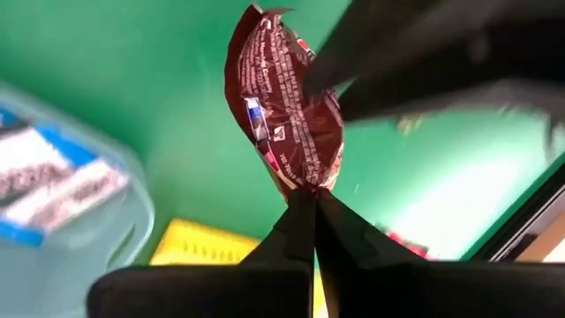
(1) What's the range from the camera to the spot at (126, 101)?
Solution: 18.2 cm
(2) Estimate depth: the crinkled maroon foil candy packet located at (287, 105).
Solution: 11.0 cm
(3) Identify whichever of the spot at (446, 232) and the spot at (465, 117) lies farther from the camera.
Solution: the spot at (446, 232)
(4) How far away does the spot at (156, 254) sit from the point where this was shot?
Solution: 18.3 cm
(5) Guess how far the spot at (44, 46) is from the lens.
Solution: 15.8 cm
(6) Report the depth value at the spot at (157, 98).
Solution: 18.8 cm
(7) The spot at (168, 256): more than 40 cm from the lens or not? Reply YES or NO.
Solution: NO
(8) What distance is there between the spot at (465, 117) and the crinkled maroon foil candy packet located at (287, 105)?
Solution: 26.4 cm
